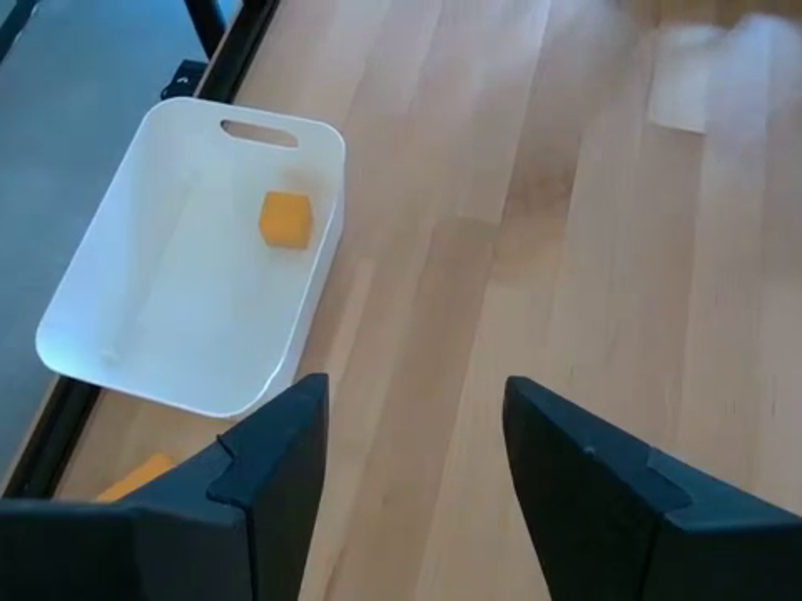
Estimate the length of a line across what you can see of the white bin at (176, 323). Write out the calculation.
Real size ≈ 21.1 cm
Edges: (150, 398), (247, 110)
Size in the image = sqrt((247 - 150)^2 + (398 - 110)^2) = 304 px
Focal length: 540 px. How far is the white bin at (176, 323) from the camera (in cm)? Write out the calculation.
Distance = focal length * real size / size in the image = 540 * 21.1 / 304 = 37.5 cm
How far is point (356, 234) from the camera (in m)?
0.420
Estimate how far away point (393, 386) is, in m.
0.375
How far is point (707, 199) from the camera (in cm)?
41.3
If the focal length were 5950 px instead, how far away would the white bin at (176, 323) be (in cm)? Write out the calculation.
Distance = focal length * real size / size in the image = 5950 * 21.1 / 304 = 413.0 cm
